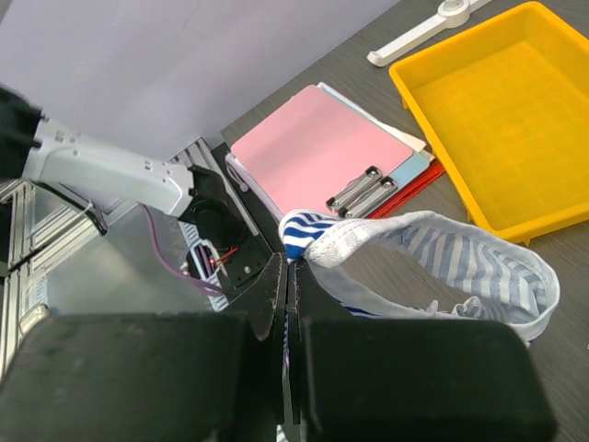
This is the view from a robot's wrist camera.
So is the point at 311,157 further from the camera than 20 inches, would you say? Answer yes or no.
yes

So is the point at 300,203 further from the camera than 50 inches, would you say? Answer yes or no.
no

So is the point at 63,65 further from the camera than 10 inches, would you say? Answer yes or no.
yes

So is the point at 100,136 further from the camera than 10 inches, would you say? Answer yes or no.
yes

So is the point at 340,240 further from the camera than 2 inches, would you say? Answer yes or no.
yes

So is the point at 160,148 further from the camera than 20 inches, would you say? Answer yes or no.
yes

